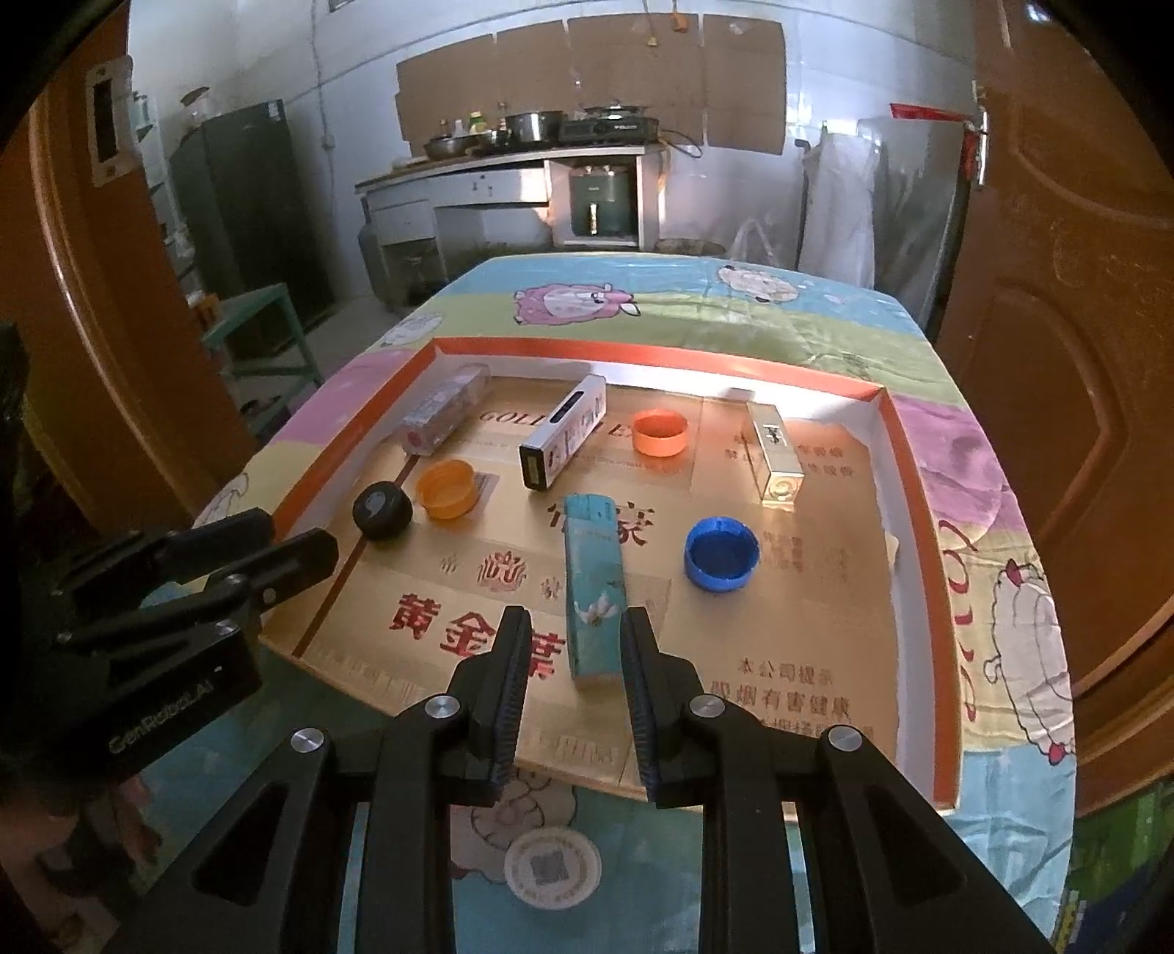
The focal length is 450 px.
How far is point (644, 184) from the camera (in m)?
1.221
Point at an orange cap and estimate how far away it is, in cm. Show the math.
Pixel: (446, 490)
Opposite edges: (420, 504), (477, 476)
Span in the image = √((477 − 420)² + (504 − 476)²) = 64 px
True span ≈ 3.1 cm
Distance from the camera = focal length × true span ÷ span in the image = 450 × 3.1 ÷ 64 = 21.8 cm
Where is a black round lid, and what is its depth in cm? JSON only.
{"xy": [382, 511], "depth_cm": 20.3}
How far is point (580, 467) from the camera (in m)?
0.228
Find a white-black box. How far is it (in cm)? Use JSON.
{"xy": [563, 441], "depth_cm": 21.6}
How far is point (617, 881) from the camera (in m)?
0.106
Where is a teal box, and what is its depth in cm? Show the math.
Pixel: (593, 588)
Opposite edges: (565, 589), (624, 588)
Span in the image = √((624 − 565)² + (589 − 588)²) = 59 px
True span ≈ 2.2 cm
Distance from the camera = focal length × true span ÷ span in the image = 450 × 2.2 ÷ 59 = 16.8 cm
